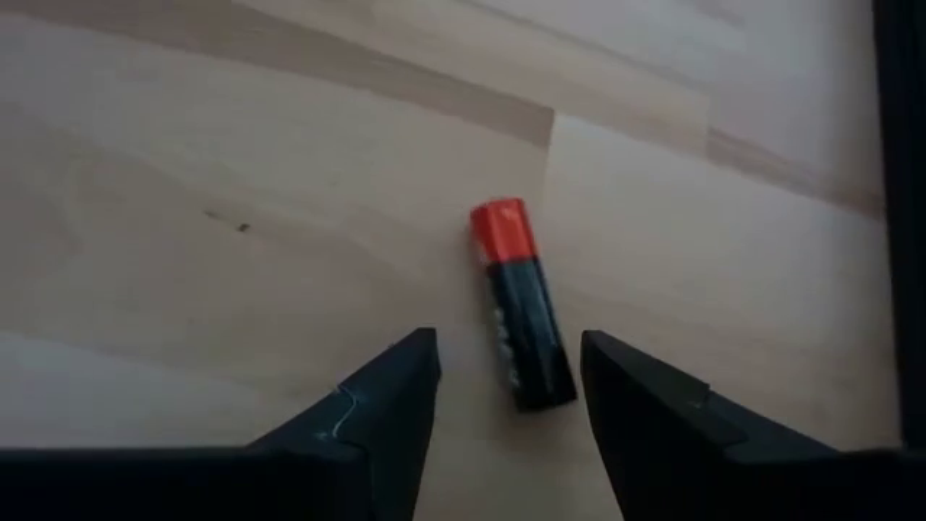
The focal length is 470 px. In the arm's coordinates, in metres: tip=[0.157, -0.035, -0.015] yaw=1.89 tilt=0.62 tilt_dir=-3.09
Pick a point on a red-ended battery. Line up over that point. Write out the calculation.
Red-ended battery: at (528, 332)
Going straight down, the gripper lands at: (512, 342)
Error right in the image ≈ 0.002 m
Error up in the image ≈ 0.003 m
Image right, in the arm's axes = (cos(yaw), sin(yaw)) = (cos(1.89), sin(1.89)) = (-0.314, 0.949)
Image up, in the arm's axes = (-sin(yaw), cos(yaw)) = (-0.949, -0.314)
Move = error right · image right + error up · image up = 0.002 · (-0.314, 0.949) + 0.003 · (-0.949, -0.314) = (-0.003, 0.001) m
New position = tip + move = (0.157, -0.035) + (-0.003, 0.001) = (0.154, -0.034) m
Length of the move = √((-0.003)² + 0.001²) = 0.003 m
Lined up before moving (within 0.02 m)? 0.003 < 0.02, so yes
